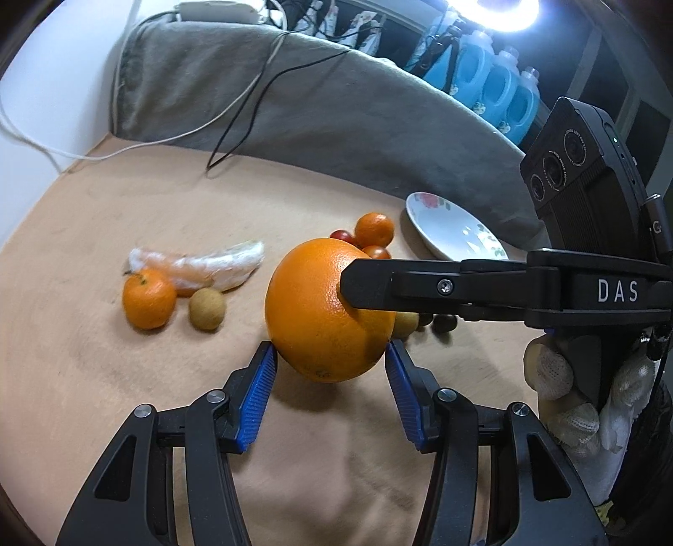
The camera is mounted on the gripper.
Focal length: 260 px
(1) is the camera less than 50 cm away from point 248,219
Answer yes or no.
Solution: yes
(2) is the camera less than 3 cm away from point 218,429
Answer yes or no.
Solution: no
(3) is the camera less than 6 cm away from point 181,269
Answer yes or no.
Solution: no
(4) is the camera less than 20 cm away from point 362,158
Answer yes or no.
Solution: no
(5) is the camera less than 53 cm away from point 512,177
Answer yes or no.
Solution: yes
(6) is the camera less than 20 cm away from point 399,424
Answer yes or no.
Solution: yes
